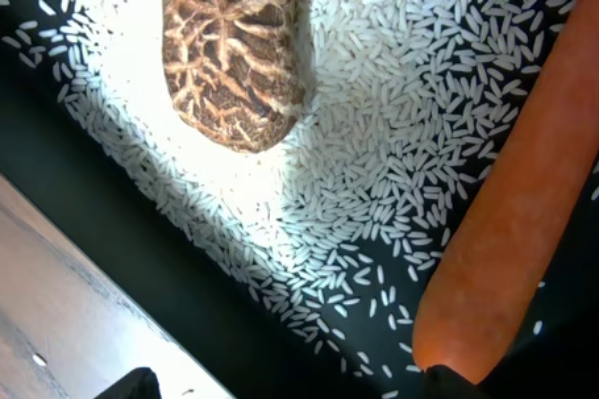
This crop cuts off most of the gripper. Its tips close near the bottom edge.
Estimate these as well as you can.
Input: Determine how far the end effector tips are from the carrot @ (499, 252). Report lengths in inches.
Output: 3.0 in
